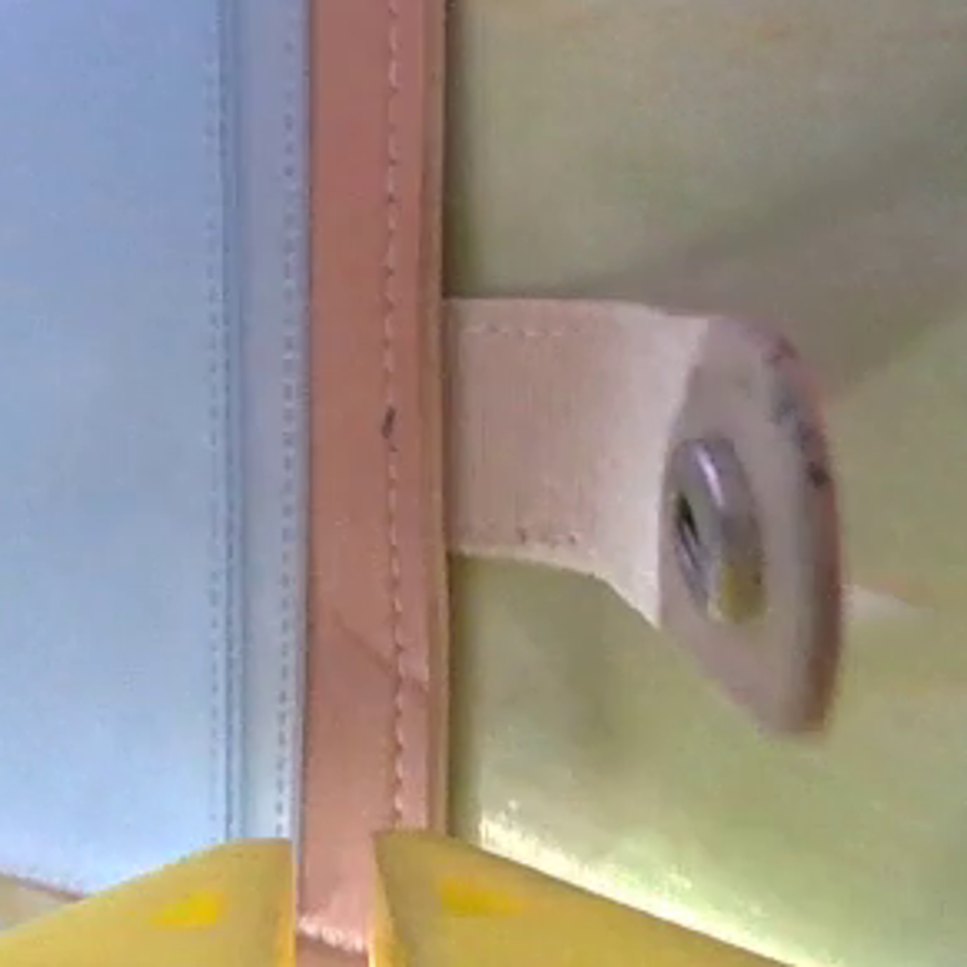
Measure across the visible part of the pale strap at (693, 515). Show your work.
Real size ≈ 3.1 cm
Edges: (450, 515), (832, 515)
Apparent size = 832 - 450 = 382 px
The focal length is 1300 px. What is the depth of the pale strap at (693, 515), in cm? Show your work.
Distance = focal length · real size / apparent size = 1300 · 3.1 / 382 = 10.5 cm
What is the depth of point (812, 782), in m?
0.099
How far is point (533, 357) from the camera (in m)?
0.107
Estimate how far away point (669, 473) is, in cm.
10.1
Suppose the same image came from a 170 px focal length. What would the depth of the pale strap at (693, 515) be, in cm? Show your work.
Distance = focal length · real size / apparent size = 170 · 3.1 / 382 = 1.4 cm
